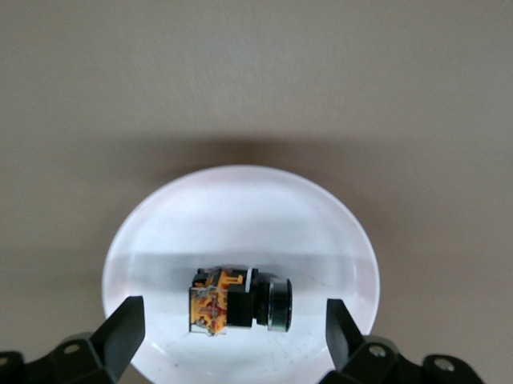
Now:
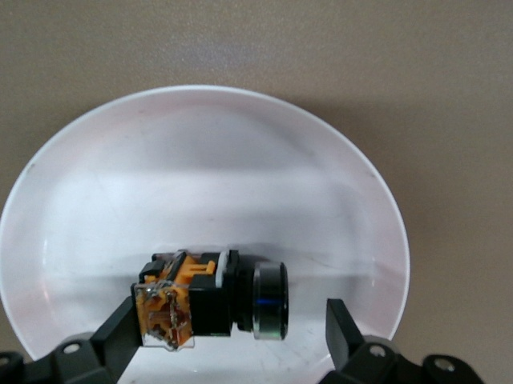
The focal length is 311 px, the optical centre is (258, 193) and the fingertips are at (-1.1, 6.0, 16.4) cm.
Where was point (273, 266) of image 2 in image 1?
[282, 281]
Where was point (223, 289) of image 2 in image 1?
[249, 294]
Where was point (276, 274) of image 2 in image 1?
[284, 287]
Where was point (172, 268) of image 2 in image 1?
[214, 278]
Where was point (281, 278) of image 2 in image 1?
[288, 289]
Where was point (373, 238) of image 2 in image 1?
[354, 265]
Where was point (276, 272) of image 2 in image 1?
[284, 285]
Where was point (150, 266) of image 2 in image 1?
[198, 276]
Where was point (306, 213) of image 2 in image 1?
[307, 245]
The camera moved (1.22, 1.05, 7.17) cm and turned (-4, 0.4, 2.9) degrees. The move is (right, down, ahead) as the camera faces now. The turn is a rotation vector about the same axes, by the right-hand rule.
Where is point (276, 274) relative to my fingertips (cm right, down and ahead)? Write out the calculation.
Match in image 1: (284, 287)
Lens distortion: small
Corrected for the turn = (284, 287) rotated by (4, -0.4, -2.9) degrees = (285, 262)
Shift in y = 262 − 274 = -12 px
Pixels from centre = 262 − 193 = 69 px
Depth = (focal length × move down − pixels from centre × move ahead) / shift = (311 × 1.05 − 69 × 7.17) / (-12) = (326.55 − 494.73) / (-12) = -168.18 / (-12) = 14.0 cm
Right of the camera = (x − centre x) × depth / focal length = (276 − 258) × 14.0 / 311 = 0.8 cm
Down from the camera = (y − centre y) × depth / focal length = (274 − 193) × 14.0 / 311 = 3.6 cm
From the fingertips = (right, down, depth) − fingertips = (0.8, 3.6, 14.0) − (-1.1, 6.0, 16.4) = (1.9, -2.4, -2.4) cm
Between the fingers? no
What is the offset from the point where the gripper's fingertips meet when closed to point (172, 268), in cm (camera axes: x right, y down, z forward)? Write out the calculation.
Match in image 1: (214, 278)
Lens distortion: small
Corrected for the turn = (214, 278) rotated by (4, -0.4, -2.9) degrees = (216, 257)
Shift in x = 216 − 172 = 44 px
Pixels from centre = 216 − 258 = -42 px
Depth = (focal length × move right − pixels from centre × move ahead) / shift = (311 × 1.22 − (-42) × 7.17) / 44 = (379.42 − (-301.14)) / 44 = 680.56 / 44 = 15.5 cm
Right of the camera = (x − centre x) × depth / focal length = (172 − 258) × 15.5 / 311 = -4.3 cm
Down from the camera = (y − centre y) × depth / focal length = (268 − 193) × 15.5 / 311 = 3.7 cm
From the fingertips = (right, down, depth) − fingertips = (-4.3, 3.7, 15.5) − (-1.1, 6.0, 16.4) = (-3.2, -2.3, -0.9) cm
Between the fingers? no
